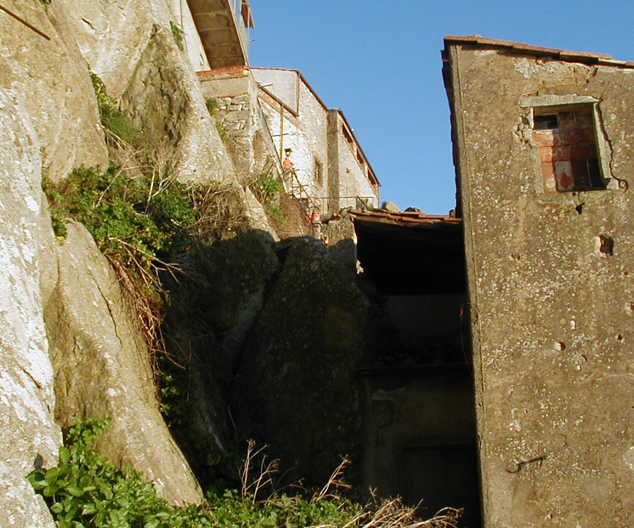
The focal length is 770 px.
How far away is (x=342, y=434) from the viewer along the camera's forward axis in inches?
387

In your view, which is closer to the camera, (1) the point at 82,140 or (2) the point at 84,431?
(2) the point at 84,431

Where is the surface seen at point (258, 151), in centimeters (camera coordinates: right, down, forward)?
(-129, -248, 1693)

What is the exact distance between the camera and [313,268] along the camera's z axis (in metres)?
11.3

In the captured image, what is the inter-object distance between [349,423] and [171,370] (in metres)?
2.37

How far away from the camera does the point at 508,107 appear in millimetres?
8237

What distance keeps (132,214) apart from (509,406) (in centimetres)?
557

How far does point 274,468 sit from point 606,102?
229 inches

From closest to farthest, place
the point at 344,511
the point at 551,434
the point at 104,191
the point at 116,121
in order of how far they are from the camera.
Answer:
1. the point at 551,434
2. the point at 344,511
3. the point at 104,191
4. the point at 116,121

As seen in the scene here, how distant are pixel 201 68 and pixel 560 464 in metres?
15.1

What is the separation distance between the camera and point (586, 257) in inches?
299

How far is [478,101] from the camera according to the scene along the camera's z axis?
8281 millimetres

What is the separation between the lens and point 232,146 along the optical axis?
16.5 meters

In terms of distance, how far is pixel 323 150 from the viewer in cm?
2573

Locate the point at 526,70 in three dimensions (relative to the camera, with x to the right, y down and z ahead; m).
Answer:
(2.28, -2.10, 8.36)

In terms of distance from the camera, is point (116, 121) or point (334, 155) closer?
point (116, 121)

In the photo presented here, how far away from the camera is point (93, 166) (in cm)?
1071

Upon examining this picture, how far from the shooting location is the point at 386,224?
31.2 ft

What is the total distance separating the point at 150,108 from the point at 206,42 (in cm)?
682

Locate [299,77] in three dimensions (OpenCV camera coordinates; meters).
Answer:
(-0.55, -5.92, 24.38)

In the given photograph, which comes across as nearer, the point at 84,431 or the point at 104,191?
the point at 84,431

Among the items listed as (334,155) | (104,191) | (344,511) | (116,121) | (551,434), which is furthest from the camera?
(334,155)

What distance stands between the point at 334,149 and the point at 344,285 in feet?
52.7
